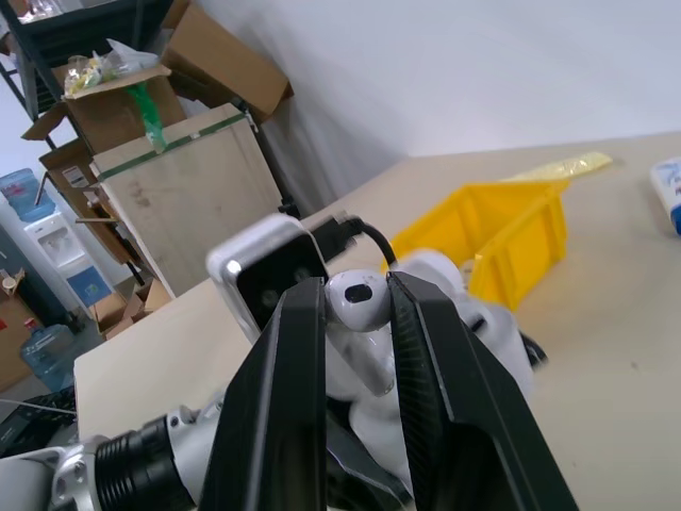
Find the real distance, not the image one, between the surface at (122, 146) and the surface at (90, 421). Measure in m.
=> It's about 0.704 meters.
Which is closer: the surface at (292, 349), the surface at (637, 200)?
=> Looks like the surface at (292, 349).
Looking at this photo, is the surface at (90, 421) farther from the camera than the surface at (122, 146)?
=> no
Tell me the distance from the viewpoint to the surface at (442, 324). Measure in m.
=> The camera is 0.072 meters from the surface at (442, 324).
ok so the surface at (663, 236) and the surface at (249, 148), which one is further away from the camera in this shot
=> The surface at (249, 148) is deeper.
